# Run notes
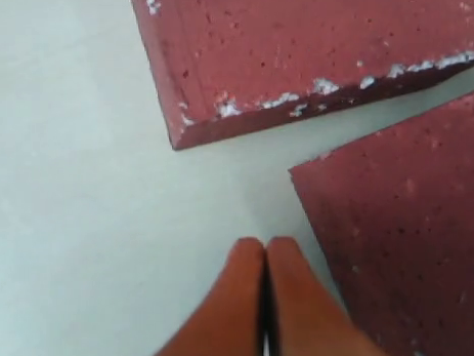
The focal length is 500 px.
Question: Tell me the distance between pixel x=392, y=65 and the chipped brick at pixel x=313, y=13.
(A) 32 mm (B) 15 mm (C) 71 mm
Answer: (A) 32 mm

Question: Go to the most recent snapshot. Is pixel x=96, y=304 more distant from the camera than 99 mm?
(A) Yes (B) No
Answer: (A) Yes

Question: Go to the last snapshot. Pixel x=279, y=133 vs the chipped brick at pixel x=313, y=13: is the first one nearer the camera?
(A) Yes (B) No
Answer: (B) No

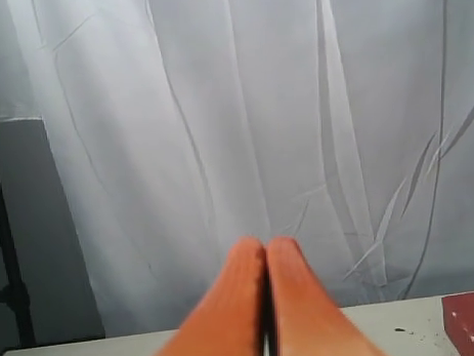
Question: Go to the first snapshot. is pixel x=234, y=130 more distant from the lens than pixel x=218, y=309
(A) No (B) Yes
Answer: (B) Yes

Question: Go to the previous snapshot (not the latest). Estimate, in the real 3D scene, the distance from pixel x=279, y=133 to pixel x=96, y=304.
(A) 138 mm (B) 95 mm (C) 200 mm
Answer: (B) 95 mm

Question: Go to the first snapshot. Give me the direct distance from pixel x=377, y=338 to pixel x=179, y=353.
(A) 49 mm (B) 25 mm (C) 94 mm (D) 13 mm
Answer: (C) 94 mm

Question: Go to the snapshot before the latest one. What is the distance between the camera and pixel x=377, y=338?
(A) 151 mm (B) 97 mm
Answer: (A) 151 mm

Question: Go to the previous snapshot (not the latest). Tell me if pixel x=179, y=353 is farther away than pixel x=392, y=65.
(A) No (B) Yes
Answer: (A) No

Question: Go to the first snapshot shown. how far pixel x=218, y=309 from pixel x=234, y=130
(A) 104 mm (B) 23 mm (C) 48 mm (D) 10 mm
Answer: (A) 104 mm

